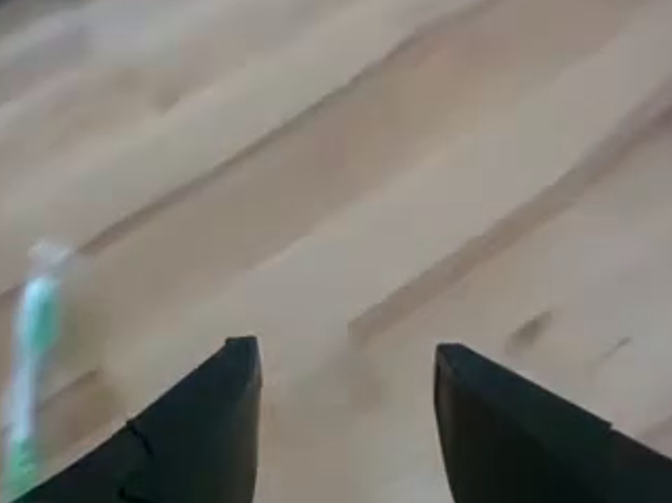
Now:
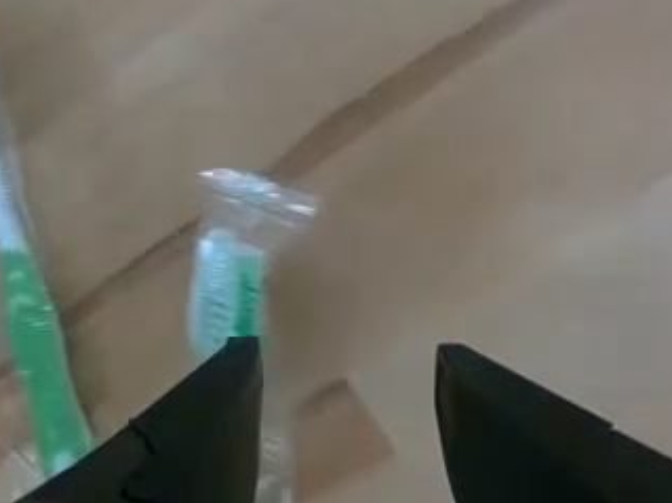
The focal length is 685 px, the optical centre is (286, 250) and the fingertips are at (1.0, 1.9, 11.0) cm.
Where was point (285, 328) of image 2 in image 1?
[67, 335]
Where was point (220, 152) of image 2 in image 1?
[49, 241]
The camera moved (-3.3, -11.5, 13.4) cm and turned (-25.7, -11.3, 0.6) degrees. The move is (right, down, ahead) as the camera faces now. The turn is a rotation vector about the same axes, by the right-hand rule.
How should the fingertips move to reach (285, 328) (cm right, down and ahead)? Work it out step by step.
In image 1: (67, 335)
Lens distortion: small
Corrected for the turn = (67, 335) rotated by (25.7, 11.3, -0.6) degrees = (204, 23)
Disparity in y = 23 - 328 = -305 px
Pixels from centre = 23 - 250 = -227 px
Depth = (focal length * move down - pixels from centre * move ahead) / disparity = (685 * (-11.5) - (-227) * 13.4) / (-305) = (-7877.5 - (-3041.8)) / (-305) = -4835.7 / (-305) = 15.9 cm
Right of the camera = (x - centre x) * depth / focal length = (285 - 286) * 15.9 / 685 = 0.0 cm
Down from the camera = (y - centre y) * depth / focal length = (328 - 250) * 15.9 / 685 = 1.8 cm
From the fingertips = (right, down, depth) - fingertips = (0.0, 1.8, 15.9) - (1.0, 1.9, 11.0) = (-1.0, -0.1, 4.9) cm
Is that point where the fingertips would close? no
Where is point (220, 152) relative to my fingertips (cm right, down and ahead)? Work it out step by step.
In image 1: (49, 241)
Lens distortion: small
Corrected for the turn = (49, 241) rotated by (25.7, 11.3, -0.6) degrees = (175, -81)
Disparity in y = -81 - 152 = -233 px
Pixels from centre = -81 - 250 = -331 px
Depth = (focal length * move down - pixels from centre * move ahead) / disparity = (685 * (-11.5) - (-331) * 13.4) / (-233) = (-7877.5 - (-4435.4)) / (-233) = -3442.1 / (-233) = 14.8 cm
Right of the camera = (x - centre x) * depth / focal length = (220 - 286) * 14.8 / 685 = -1.4 cm
Down from the camera = (y - centre y) * depth / focal length = (152 - 250) * 14.8 / 685 = -2.1 cm
From the fingertips = (right, down, depth) - fingertips = (-1.4, -2.1, 14.8) - (1.0, 1.9, 11.0) = (-2.4, -4.0, 3.8) cm
Is that point where the fingertips would close? no
